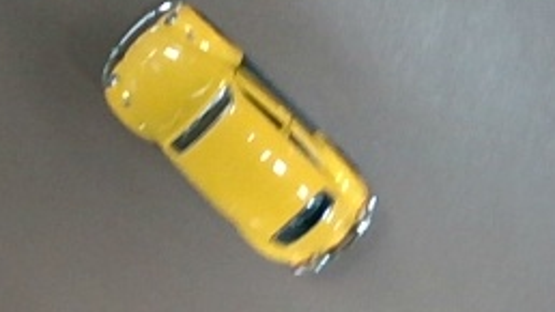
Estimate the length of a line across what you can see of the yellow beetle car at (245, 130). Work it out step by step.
Real size ≈ 4.5 cm
Edge pixels: (193, 186), (279, 95)
Apparent size = √((279 − 193)² + (186 − 95)²) = 125 px
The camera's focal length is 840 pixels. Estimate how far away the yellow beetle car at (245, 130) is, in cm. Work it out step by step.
Distance from the camera = focal length × real size / apparent size = 840 × 4.5 / 125 = 30.2 cm
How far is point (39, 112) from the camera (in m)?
0.321
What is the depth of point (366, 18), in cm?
30.1
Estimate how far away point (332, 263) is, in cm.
32.4
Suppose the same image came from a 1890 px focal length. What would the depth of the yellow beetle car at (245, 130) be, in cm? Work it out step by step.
Distance from the camera = focal length × real size / apparent size = 1890 × 4.5 / 125 = 68.0 cm
